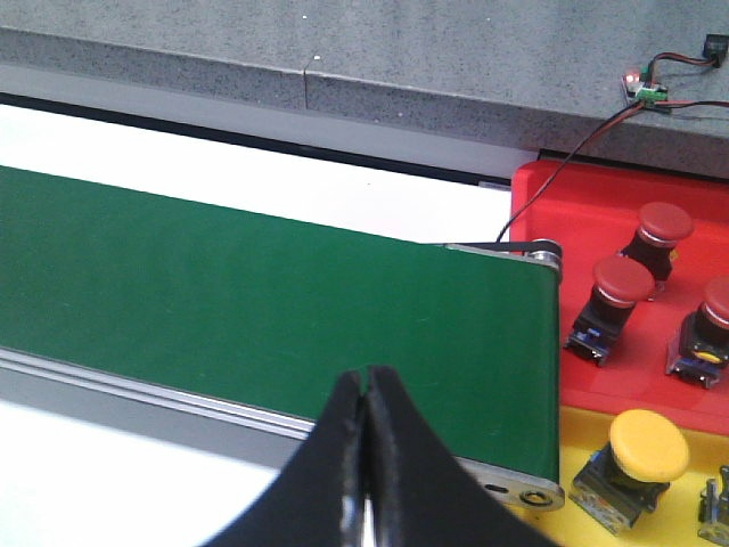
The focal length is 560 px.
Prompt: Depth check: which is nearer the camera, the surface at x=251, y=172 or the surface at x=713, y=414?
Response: The surface at x=713, y=414.

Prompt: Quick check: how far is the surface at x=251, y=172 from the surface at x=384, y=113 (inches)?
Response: 5.8 in.

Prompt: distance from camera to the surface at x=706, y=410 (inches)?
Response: 14.9 in.

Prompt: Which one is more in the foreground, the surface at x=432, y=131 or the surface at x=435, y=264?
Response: The surface at x=435, y=264.

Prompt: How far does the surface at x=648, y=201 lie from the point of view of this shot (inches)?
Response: 20.0 in.

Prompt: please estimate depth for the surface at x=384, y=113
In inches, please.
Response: 20.0 in.

